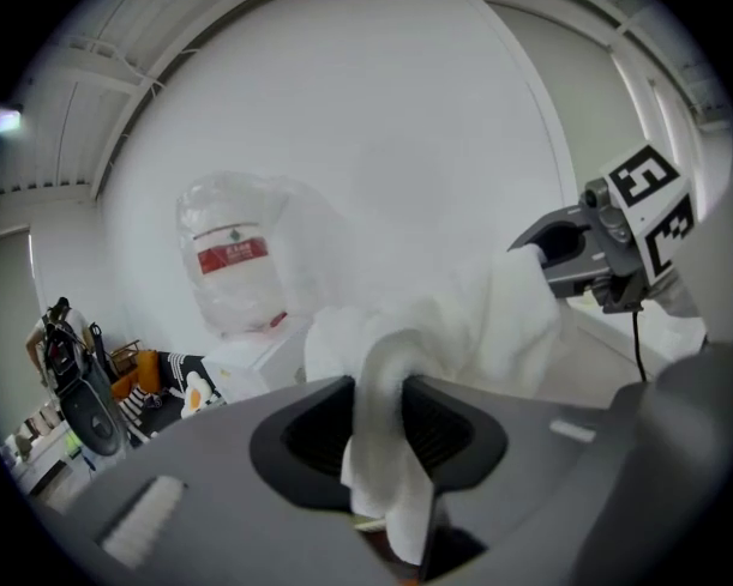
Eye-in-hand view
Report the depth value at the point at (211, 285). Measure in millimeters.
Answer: 374
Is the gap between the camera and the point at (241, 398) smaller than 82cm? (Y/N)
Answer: Y
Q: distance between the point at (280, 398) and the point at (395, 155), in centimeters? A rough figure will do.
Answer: 59
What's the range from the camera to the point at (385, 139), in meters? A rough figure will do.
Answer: 0.43
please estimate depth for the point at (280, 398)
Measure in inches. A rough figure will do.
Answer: 3
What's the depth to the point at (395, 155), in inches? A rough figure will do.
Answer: 17
